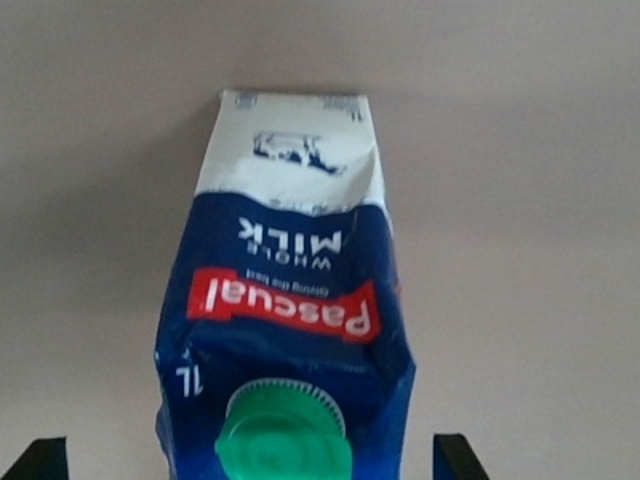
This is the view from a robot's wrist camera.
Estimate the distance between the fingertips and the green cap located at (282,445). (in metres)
~0.014 metres
